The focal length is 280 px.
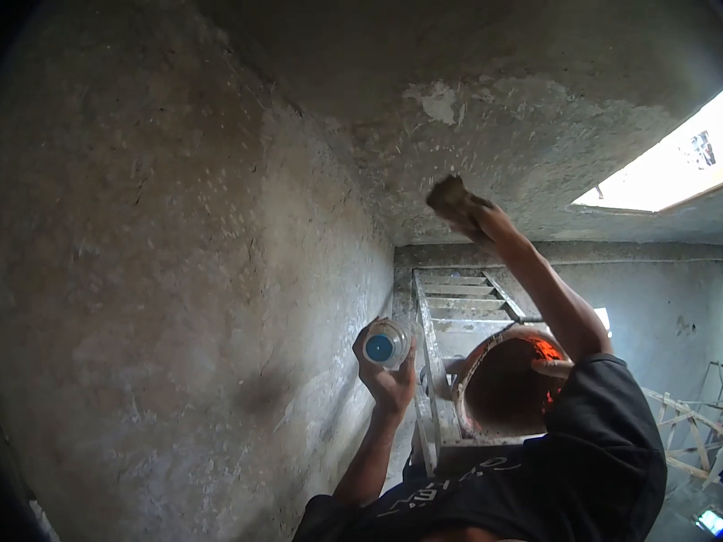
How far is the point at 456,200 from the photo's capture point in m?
0.435

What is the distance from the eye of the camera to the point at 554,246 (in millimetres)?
1881

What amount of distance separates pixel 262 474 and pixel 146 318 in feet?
1.198

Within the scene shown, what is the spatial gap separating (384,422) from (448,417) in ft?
0.530

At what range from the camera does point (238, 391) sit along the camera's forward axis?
363 mm

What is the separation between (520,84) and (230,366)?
69.5 centimetres

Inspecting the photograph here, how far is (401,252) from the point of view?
221.9 centimetres

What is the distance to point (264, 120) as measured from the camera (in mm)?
393

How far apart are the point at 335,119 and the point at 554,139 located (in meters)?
0.559

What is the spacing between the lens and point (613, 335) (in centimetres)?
169.0

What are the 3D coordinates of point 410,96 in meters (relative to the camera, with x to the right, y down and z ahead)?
(0.094, -0.355, 0.479)

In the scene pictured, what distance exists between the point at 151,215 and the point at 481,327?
41.11 inches

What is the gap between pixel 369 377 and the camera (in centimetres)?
36.5

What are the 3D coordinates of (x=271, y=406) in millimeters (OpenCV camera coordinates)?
(-169, 248, 449)

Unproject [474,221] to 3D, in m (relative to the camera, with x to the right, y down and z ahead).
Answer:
(0.182, -0.080, 0.419)

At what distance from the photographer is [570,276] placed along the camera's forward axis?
189.3 cm

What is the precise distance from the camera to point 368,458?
0.362m
